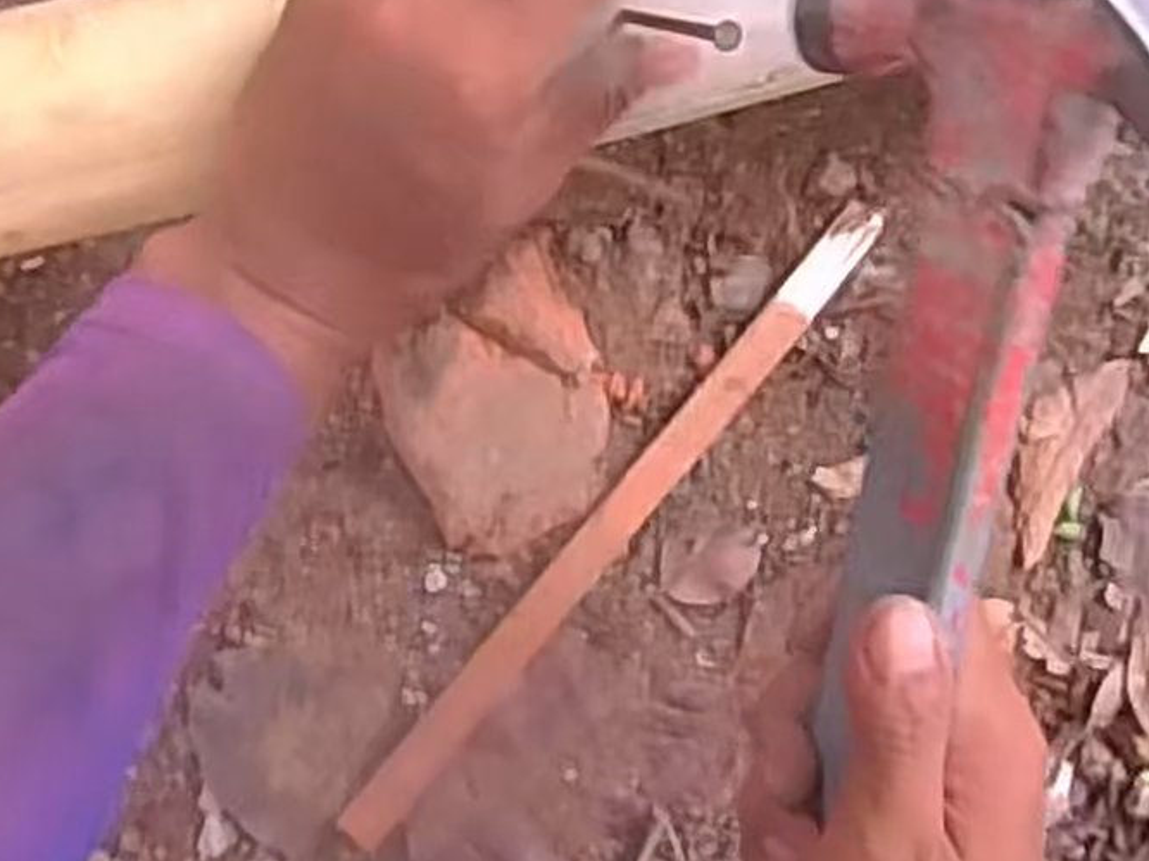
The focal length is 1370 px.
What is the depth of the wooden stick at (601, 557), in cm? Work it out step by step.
Edge pixels: (875, 209), (348, 848)
Physical size ~ 31.9 cm
Size in the image = sqrt((875 - 348)**2 + (848 - 209)**2) = 828 px
Depth = focal length * physical size / size in the image = 1370 * 31.9 / 828 = 52.8 cm
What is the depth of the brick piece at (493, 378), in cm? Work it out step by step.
Edge pixels: (442, 316), (544, 541)
Physical size ~ 9.1 cm
Size in the image = sqrt((544 - 442)**2 + (541 - 316)**2) = 247 px
Depth = focal length * physical size / size in the image = 1370 * 9.1 / 247 = 50.5 cm
